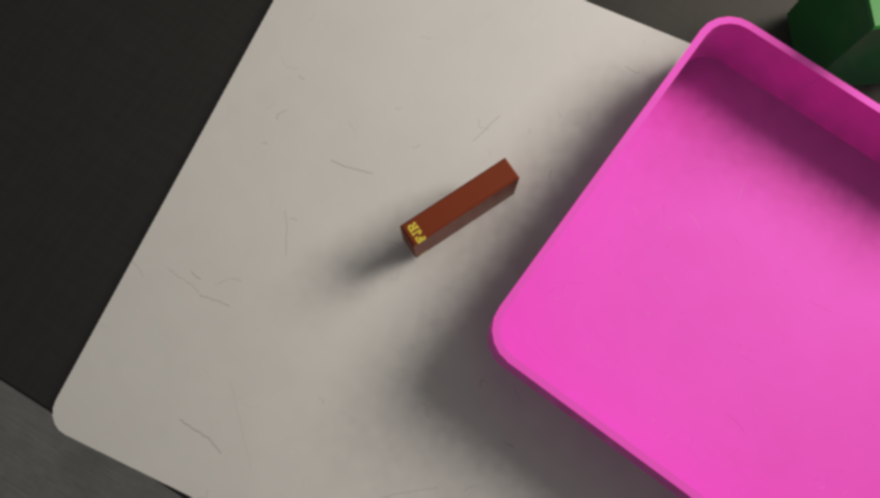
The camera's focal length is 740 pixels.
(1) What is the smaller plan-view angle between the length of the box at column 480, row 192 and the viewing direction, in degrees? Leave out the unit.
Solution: 57
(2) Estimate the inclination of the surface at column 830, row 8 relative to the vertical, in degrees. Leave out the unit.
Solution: 0
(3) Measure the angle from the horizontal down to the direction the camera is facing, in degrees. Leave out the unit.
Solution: 79
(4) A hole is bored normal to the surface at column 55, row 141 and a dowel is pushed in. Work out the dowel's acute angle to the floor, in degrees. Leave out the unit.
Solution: 90
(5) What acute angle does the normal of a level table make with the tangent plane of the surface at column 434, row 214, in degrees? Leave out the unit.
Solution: 90
